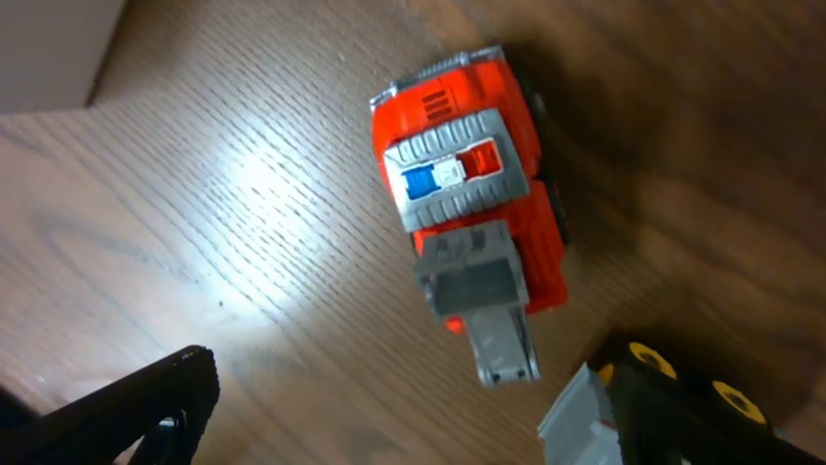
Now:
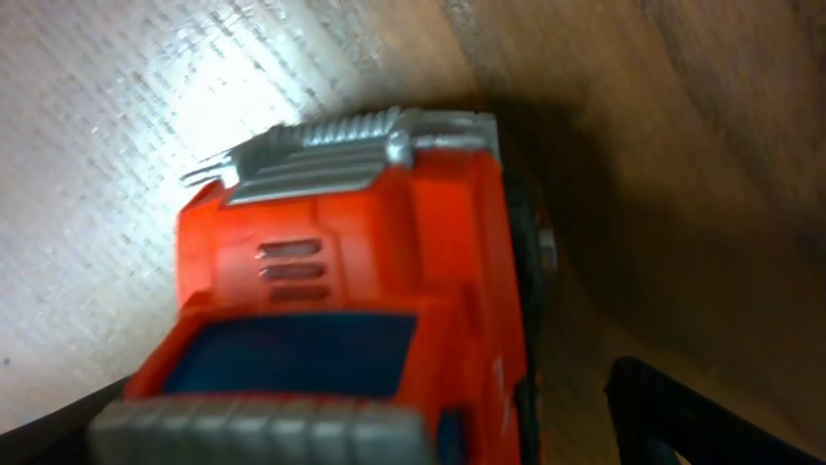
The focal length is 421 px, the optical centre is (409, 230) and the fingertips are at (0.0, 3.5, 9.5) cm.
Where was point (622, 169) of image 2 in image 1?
[567, 66]
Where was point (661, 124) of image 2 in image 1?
[578, 39]
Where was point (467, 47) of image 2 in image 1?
[478, 27]
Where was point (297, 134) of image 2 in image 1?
[414, 75]
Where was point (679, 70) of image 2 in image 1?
[578, 12]
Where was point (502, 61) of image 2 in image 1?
[496, 28]
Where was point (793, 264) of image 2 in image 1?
[667, 95]
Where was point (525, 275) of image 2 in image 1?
[531, 109]
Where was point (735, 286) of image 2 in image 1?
[644, 115]
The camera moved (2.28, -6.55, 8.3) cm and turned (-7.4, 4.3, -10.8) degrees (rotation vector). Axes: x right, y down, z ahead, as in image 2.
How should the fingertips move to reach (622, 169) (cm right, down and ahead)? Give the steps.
Match in image 1: (567, 66)
Lens distortion: small
With the camera's turn undone = (567, 66) rotated by (7.4, -4.3, 10.8) degrees = (573, 37)
Parallax in y = 37 - 169 = -132 px
Pixels from centre = 37 - 230 = -193 px
Depth = (focal length * move down - pixels from centre * move ahead) / parallax = (421 * (-6.55) - (-193) * 8.3) / (-132) = (-2757.55 - (-1601.9)) / (-132) = -1155.65 / (-132) = 8.8 cm
Right of the camera = (x - centre x) * depth / focal length = (622 - 409) * 8.8 / 421 = 4.5 cm
Down from the camera = (y - centre y) * depth / focal length = (169 - 230) * 8.8 / 421 = -1.3 cm
Offset = (right, down, depth) - fingertips = (4.5, -1.3, 8.8) - (0.0, 3.5, 9.5) = (4.5, -4.8, -0.7) cm
Is that point where the fingertips would close? no
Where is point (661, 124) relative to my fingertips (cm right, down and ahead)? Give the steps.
Match in image 1: (578, 39)
Lens distortion: small
With the camera's turn undone = (578, 39) rotated by (7.4, -4.3, 10.8) degrees = (591, 11)
Parallax in y = 11 - 124 = -113 px
Pixels from centre = 11 - 230 = -219 px
Depth = (focal length * move down - pixels from centre * move ahead) / parallax = (421 * (-6.55) - (-219) * 8.3) / (-113) = (-2757.55 - (-1817.7)) / (-113) = -939.85 / (-113) = 8.3 cm
Right of the camera = (x - centre x) * depth / focal length = (661 - 409) * 8.3 / 421 = 5.0 cm
Down from the camera = (y - centre y) * depth / focal length = (124 - 230) * 8.3 / 421 = -2.1 cm
Offset = (right, down, depth) - fingertips = (5.0, -2.1, 8.3) - (0.0, 3.5, 9.5) = (5.0, -5.6, -1.2) cm
Is that point where the fingertips would close? no
